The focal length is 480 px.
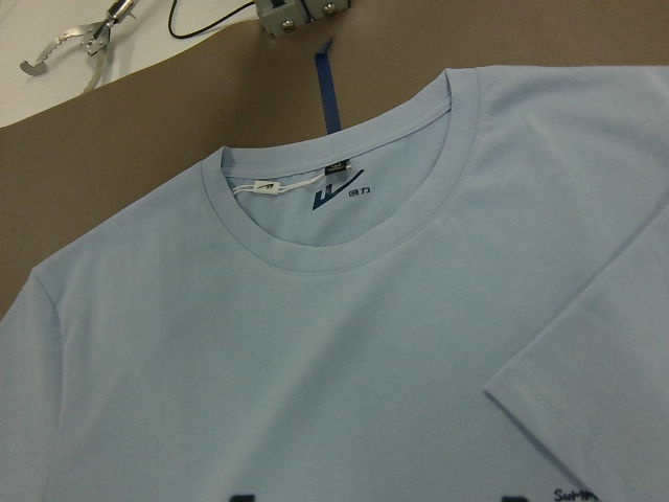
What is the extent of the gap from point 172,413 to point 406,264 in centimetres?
16.4

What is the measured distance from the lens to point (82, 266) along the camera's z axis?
1.156ft

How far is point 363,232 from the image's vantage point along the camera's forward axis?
0.290m

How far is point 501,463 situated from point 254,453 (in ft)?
0.418

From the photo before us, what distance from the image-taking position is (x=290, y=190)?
31.8cm

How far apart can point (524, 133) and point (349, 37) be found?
0.481 feet

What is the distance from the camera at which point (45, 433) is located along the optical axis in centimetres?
31.2

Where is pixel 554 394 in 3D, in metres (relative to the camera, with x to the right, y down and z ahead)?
(0.103, 0.068, 0.227)

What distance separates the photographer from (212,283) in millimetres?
311

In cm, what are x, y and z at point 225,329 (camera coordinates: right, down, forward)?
(-6.8, 4.9, 29.6)

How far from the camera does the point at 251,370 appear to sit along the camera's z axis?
28.1cm

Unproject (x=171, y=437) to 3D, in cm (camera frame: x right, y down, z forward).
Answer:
(-9.6, 11.0, 28.2)

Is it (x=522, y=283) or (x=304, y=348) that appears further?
(x=304, y=348)

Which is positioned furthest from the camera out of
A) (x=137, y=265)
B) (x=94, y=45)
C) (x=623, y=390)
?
(x=94, y=45)

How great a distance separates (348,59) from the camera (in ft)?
1.117

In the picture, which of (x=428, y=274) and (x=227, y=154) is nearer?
(x=428, y=274)

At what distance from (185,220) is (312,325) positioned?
12.6 cm

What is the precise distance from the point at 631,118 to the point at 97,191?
0.365m

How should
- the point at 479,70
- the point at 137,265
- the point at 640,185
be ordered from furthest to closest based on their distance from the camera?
the point at 137,265
the point at 479,70
the point at 640,185

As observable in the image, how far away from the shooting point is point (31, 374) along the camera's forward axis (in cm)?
33.2

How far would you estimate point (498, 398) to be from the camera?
0.768 ft

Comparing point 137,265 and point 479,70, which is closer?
point 479,70

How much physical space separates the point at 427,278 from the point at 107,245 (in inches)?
9.20
